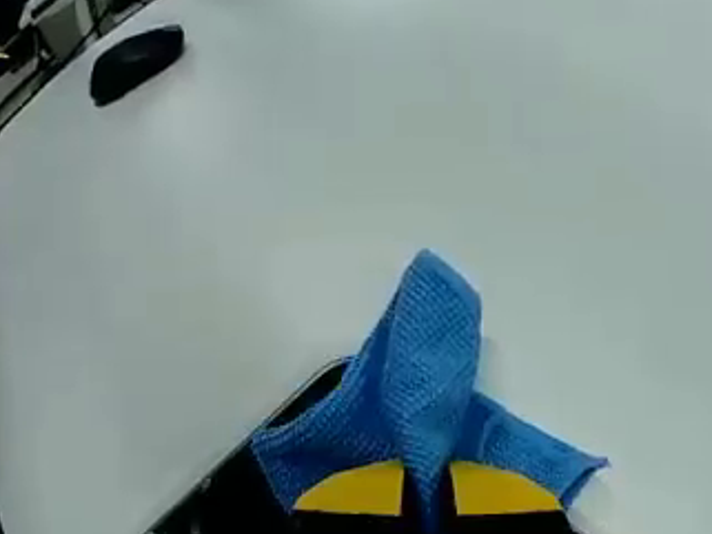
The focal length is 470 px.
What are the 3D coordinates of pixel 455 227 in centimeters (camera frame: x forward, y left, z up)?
(18.1, -3.9, 1.6)

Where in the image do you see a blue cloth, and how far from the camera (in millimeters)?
[418, 382], 105 millimeters

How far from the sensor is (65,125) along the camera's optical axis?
1.242 ft

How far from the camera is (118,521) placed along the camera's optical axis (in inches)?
5.87

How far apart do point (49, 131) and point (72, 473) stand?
0.37 m

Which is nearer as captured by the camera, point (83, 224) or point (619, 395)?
point (619, 395)

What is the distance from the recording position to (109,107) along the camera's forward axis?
1.176 feet

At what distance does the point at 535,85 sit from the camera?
8.53 inches

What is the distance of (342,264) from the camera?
7.34 inches

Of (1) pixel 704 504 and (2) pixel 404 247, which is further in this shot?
(2) pixel 404 247

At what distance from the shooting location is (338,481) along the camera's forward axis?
0.305ft

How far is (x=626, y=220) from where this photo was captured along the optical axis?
160 mm

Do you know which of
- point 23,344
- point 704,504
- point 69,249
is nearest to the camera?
point 704,504

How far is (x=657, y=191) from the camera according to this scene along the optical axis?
16.2 cm

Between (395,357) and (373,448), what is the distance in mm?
25

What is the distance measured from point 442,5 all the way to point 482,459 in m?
0.30

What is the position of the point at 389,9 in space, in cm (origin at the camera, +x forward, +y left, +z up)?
(30.4, -2.1, 18.8)

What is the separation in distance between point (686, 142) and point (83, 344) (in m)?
0.31
